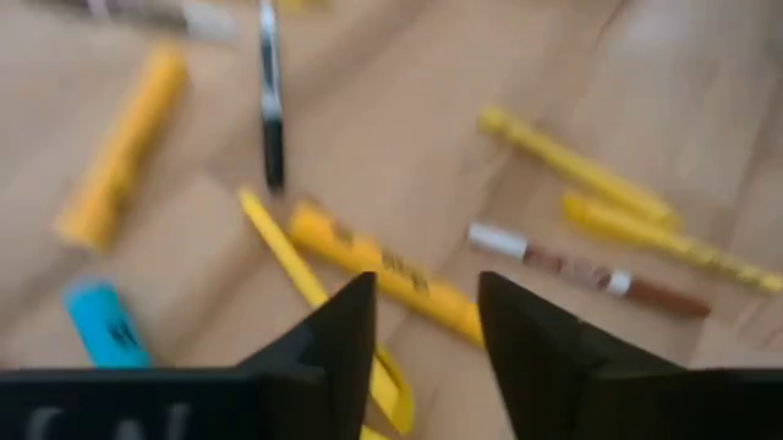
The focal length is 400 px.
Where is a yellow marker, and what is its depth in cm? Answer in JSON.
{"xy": [433, 298], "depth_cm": 18.9}
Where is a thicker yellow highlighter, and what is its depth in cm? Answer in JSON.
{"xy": [634, 199], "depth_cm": 23.1}
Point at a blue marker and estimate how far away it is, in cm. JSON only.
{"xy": [93, 304], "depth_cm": 16.2}
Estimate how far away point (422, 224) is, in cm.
21.3
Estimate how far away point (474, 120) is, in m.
0.244
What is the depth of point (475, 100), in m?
0.250
